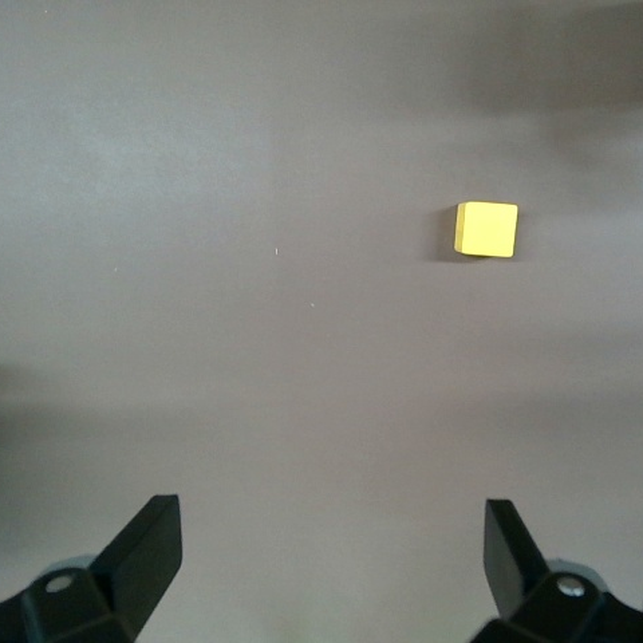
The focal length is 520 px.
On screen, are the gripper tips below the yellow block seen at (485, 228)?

yes

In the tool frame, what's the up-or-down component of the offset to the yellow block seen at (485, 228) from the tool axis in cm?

up: 11.1

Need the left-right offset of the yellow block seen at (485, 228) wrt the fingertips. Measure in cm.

right: 12.2

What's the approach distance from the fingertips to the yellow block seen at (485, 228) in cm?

34.2

